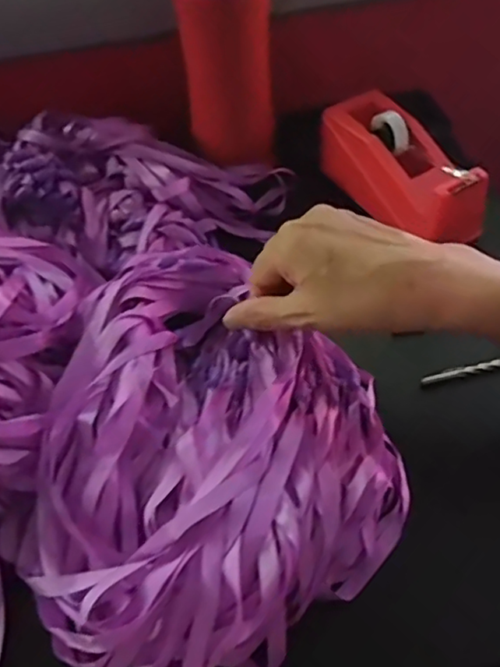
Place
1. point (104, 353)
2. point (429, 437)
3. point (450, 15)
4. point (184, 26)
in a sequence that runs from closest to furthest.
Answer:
point (104, 353)
point (184, 26)
point (429, 437)
point (450, 15)

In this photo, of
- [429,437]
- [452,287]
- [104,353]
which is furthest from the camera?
[429,437]

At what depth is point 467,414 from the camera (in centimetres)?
52.5

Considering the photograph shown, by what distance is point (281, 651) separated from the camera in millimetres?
299

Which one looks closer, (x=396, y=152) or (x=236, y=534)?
(x=236, y=534)

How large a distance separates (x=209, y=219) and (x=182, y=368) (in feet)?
0.550

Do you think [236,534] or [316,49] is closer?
[236,534]

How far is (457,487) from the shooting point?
0.524 meters

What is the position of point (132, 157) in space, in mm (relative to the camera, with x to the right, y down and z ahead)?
(-100, -150, 509)

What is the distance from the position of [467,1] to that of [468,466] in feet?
1.731

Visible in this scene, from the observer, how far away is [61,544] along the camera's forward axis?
0.326 meters

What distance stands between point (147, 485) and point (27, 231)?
260mm

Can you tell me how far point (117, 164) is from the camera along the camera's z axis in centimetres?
51.2

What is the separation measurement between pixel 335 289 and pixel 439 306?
0.053 m

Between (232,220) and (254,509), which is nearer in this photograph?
(254,509)

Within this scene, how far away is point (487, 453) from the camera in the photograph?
52.0cm

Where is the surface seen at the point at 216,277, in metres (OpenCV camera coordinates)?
(-0.024, -0.040, 0.425)

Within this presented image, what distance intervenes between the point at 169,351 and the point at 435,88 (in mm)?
626

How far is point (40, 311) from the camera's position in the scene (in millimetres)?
392

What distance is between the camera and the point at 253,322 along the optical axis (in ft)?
1.175

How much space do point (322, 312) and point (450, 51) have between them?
0.596 metres

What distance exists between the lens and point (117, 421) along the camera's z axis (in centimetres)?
34.2

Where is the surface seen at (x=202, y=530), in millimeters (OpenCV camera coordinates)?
(-24, 100, 301)
